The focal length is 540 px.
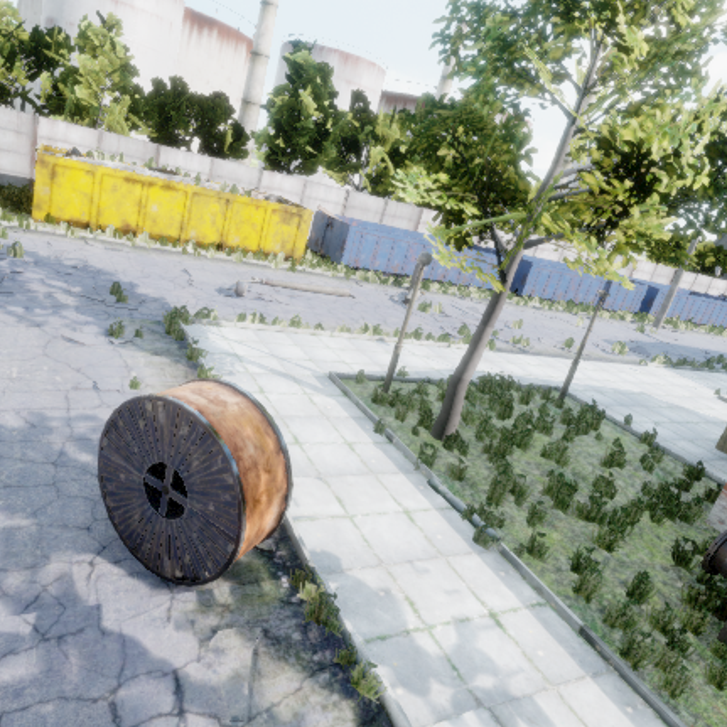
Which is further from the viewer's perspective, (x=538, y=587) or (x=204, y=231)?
(x=204, y=231)

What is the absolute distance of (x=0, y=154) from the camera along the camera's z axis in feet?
79.4

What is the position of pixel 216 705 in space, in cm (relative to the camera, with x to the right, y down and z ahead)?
(-131, 301, 480)

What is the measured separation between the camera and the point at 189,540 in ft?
18.3

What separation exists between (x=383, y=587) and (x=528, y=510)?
3.55 m

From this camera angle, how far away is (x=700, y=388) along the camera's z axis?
22931mm

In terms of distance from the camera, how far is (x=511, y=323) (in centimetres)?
2549

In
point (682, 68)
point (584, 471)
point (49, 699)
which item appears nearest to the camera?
point (49, 699)

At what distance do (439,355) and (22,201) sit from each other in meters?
19.2

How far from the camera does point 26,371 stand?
9.19m

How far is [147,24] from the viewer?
4896 cm

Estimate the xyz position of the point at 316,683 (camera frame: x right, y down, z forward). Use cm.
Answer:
(-48, 308, 532)

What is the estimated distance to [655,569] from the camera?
906cm

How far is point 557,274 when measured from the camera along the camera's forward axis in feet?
116

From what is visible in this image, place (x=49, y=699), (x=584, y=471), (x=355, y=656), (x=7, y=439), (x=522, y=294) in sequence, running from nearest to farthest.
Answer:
1. (x=49, y=699)
2. (x=355, y=656)
3. (x=7, y=439)
4. (x=584, y=471)
5. (x=522, y=294)

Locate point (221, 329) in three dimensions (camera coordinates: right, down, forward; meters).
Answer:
(-3.82, -0.92, 14.10)

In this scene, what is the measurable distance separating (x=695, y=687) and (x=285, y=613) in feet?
16.2

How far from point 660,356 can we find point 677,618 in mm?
19955

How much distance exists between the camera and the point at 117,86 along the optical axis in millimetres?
26142

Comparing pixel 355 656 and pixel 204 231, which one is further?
pixel 204 231

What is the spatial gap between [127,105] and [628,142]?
27.0m

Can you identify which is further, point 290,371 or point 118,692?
point 290,371

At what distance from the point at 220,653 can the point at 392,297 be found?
63.7 ft
